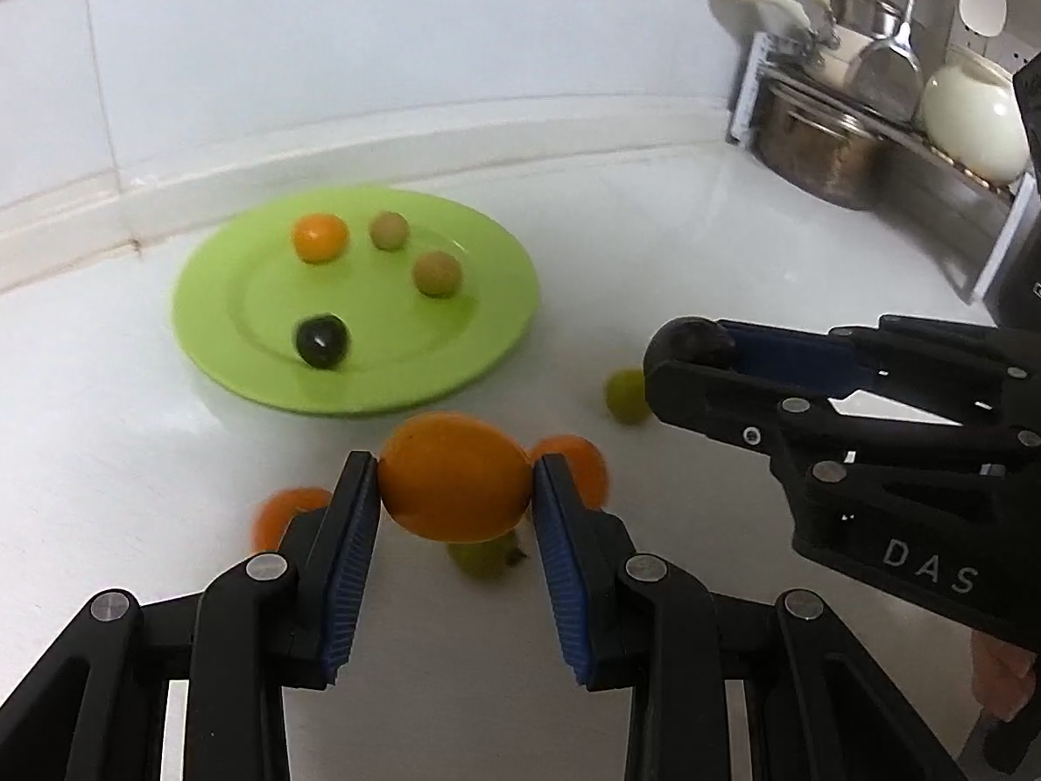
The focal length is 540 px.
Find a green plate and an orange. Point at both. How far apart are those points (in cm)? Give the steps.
Green plate: at (244, 291), depth ≈ 31.7 cm
Orange: at (453, 481), depth ≈ 10.8 cm
Gap in the image plane ≈ 14.2 cm
Depth gap = 31.7 − 10.8 = 20.9 cm
Total distance = √(gap in the image plane² + depth gap²) = √(14.2² + 20.9²) = 25.3 cm
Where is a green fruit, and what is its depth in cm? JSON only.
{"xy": [624, 394], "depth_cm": 25.8}
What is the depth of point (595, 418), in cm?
26.8
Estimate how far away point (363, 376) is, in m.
0.26
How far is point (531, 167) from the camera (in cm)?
50.0
